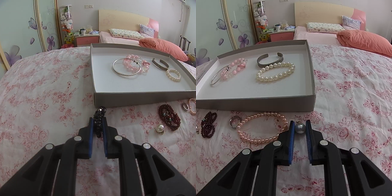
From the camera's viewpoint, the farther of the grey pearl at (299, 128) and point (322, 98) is point (322, 98).
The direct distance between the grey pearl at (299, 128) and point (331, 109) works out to 6 cm.
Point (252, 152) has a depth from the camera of 7 cm.
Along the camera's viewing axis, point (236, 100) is 12 cm out.
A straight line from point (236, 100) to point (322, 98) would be 13 cm long.
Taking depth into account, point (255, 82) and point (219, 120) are 10 cm apart.
